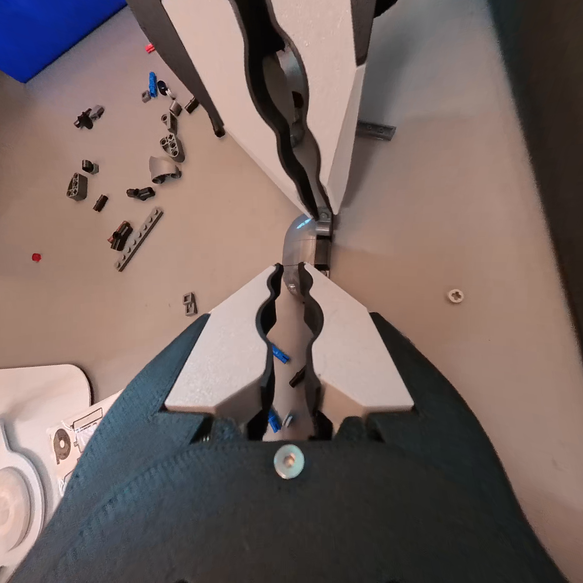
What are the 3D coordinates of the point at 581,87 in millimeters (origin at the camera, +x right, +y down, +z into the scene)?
(138, -97, 117)

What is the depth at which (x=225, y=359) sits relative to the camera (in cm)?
7.6

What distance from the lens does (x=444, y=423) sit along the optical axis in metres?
0.06

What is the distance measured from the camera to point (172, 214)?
8.06 inches

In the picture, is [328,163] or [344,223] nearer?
[328,163]

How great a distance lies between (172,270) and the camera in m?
0.20

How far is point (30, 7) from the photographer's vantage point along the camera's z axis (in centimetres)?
23.3

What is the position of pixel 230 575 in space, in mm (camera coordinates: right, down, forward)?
(-9, 43, 37)

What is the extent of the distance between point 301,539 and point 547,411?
15.2 cm

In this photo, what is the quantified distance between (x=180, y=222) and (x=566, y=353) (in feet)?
0.84

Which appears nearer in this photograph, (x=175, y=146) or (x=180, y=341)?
(x=180, y=341)

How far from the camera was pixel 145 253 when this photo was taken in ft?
0.68

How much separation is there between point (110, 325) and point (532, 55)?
0.33 metres

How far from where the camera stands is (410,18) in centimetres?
16.5

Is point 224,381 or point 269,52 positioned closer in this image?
point 224,381

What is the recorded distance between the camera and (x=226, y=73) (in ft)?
0.32

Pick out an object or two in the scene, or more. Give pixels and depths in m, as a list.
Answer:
- tabletop (410, 220): 0.151 m
